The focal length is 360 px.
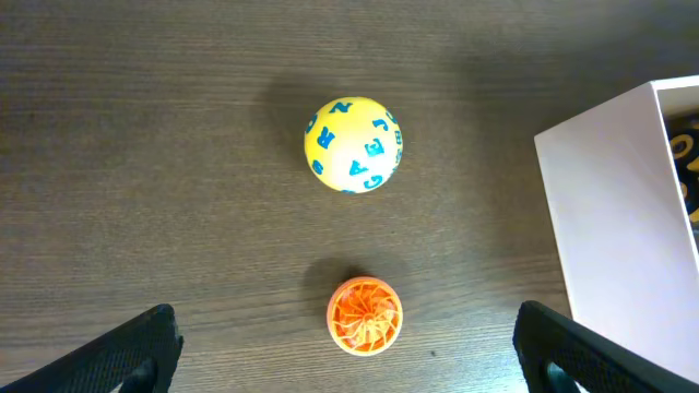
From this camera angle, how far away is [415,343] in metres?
0.266

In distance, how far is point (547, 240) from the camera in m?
0.292

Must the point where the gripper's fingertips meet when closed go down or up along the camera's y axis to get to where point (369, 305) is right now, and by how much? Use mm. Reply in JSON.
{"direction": "down", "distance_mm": 39}

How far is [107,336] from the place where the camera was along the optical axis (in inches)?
2.89

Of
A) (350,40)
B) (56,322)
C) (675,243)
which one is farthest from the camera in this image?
(350,40)

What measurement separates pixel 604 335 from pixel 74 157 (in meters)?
0.397

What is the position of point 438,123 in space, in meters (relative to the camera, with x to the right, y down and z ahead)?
(0.072, -0.061, 0.294)

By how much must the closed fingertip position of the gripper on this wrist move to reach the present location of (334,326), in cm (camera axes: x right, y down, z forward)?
(-1.0, 5.3, 14.1)

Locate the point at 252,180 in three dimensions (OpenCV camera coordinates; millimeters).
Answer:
(-74, -13, 268)

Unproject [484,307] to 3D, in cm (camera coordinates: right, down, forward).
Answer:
(10.4, 8.6, 27.7)

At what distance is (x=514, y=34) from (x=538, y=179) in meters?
0.134

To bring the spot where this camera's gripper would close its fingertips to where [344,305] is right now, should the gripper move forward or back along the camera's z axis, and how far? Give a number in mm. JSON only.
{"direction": "forward", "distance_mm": 144}

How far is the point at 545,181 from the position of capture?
0.294 m

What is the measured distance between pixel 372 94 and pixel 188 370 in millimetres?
247

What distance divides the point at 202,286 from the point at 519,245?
0.811 feet

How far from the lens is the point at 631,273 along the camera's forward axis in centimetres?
21.2

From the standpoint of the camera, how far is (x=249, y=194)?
0.266 metres

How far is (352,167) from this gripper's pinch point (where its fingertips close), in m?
0.135

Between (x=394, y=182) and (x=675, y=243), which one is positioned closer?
(x=675, y=243)

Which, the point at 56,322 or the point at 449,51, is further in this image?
the point at 449,51

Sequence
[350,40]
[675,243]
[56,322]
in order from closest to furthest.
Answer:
[675,243] < [56,322] < [350,40]

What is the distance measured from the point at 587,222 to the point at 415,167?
12.8 centimetres

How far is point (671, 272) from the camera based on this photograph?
0.625ft

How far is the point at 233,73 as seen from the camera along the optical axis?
0.278 m

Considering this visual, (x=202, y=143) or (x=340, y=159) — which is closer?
(x=340, y=159)

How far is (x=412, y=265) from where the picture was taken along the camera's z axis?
27.4 centimetres

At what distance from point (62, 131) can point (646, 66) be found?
49.9 cm
